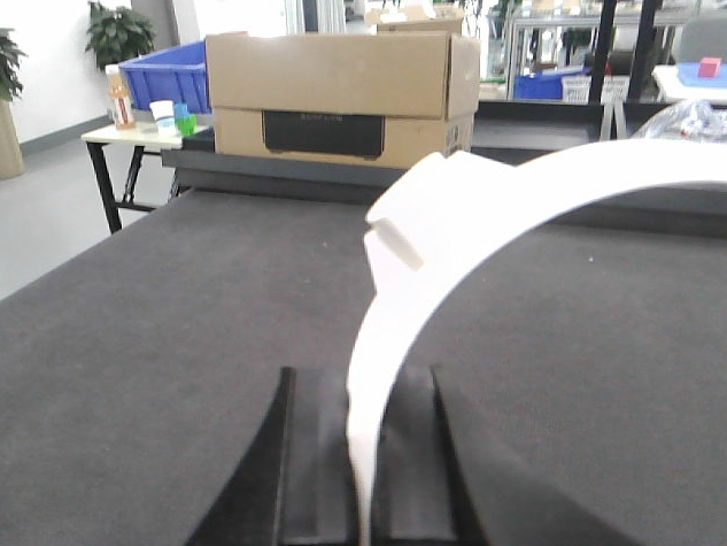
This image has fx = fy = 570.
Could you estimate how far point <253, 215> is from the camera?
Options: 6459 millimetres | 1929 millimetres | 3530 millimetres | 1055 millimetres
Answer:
1055 millimetres
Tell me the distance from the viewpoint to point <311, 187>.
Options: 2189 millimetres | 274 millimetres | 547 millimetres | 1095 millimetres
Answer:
1095 millimetres
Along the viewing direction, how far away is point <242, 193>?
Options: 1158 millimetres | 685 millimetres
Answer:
1158 millimetres
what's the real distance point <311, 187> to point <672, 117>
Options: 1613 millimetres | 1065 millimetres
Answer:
1065 millimetres
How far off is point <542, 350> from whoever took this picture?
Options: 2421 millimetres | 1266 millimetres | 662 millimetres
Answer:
662 millimetres
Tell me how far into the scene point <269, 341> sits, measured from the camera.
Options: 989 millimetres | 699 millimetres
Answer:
699 millimetres
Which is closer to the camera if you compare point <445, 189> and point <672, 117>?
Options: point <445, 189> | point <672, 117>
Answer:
point <445, 189>
